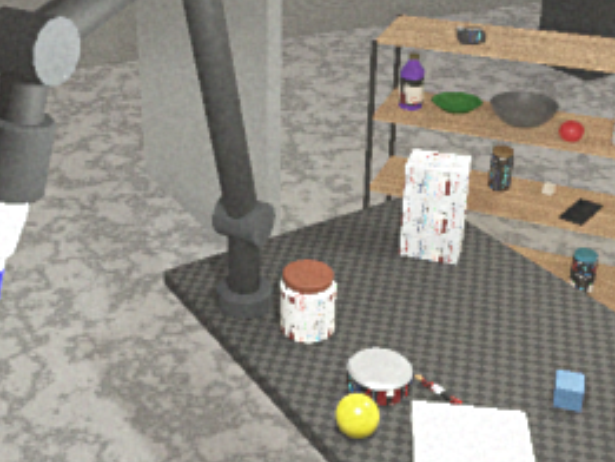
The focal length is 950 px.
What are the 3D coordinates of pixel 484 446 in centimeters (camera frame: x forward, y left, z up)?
(122.0, -20.5, -25.5)

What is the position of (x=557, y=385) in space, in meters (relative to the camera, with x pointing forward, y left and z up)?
(1.318, -0.313, -0.194)

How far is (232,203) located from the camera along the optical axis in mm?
1367

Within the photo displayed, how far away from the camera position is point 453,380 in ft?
4.480

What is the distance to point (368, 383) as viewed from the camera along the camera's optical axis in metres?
1.298

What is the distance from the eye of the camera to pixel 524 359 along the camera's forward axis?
1.413 metres

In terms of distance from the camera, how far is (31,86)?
846mm

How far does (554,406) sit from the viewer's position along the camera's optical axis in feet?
4.367

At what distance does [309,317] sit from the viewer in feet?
4.560

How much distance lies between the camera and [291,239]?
65.69 inches

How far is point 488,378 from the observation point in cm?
137.3
